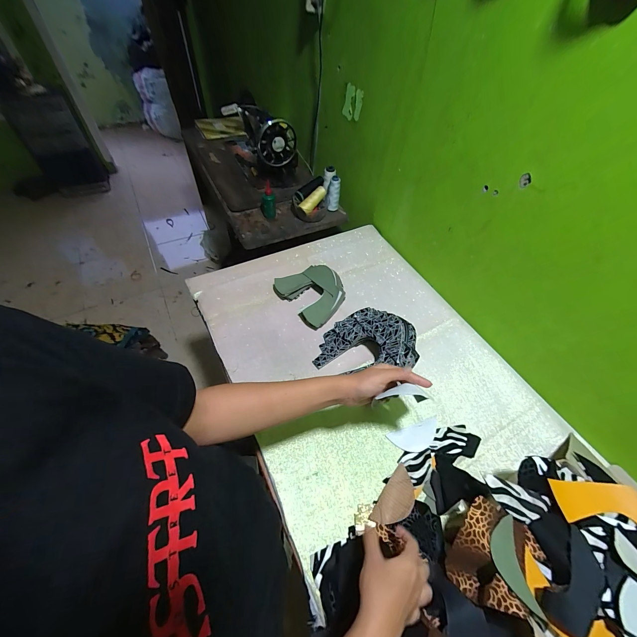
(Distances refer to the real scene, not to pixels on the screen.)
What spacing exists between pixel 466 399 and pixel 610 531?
26.8cm

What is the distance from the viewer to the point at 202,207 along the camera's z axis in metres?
2.180

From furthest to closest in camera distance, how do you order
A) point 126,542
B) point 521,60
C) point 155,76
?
1. point 155,76
2. point 521,60
3. point 126,542

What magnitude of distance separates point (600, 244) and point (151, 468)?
649 mm

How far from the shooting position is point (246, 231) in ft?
2.951

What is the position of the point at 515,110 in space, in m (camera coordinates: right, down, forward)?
(0.343, -0.362, 0.487)

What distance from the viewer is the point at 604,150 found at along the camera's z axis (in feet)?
1.310

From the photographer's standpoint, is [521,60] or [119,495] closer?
[119,495]

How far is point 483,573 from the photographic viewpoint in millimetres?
378

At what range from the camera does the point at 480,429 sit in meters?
0.575

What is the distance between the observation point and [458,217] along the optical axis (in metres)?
0.657

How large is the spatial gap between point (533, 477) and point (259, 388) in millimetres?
432

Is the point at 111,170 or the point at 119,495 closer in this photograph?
the point at 119,495

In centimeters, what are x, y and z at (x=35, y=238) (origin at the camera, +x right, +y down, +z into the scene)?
(-161.5, -45.5, 159.3)

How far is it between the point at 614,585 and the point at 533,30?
0.766m

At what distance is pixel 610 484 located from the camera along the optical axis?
41.0 centimetres

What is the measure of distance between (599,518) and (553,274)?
385 millimetres

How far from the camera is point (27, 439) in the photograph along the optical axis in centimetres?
14.5

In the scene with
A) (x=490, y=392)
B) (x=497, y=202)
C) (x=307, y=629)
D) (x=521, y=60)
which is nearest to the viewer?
(x=307, y=629)

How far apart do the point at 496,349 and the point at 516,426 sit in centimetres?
18.2

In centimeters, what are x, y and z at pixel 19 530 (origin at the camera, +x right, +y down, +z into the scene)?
(-14.0, 9.9, 13.1)

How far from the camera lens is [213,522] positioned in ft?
0.709
